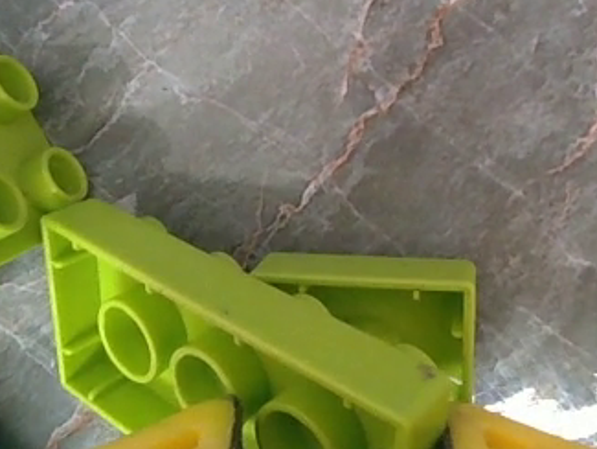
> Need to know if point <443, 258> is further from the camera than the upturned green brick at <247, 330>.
yes
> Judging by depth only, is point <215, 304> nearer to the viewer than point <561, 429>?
yes
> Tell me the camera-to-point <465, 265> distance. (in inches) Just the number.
4
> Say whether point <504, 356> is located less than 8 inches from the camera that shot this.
yes
